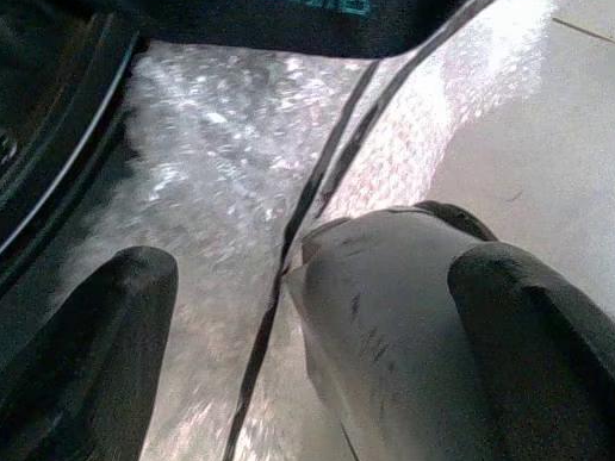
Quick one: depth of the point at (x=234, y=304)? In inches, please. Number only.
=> 6.2
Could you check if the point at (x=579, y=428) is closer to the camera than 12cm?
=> Yes
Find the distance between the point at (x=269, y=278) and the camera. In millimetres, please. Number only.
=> 169
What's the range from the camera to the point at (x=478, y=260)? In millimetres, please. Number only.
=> 91
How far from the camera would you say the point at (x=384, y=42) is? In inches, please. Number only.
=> 5.6
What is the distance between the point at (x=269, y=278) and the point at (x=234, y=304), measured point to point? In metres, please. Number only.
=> 0.018
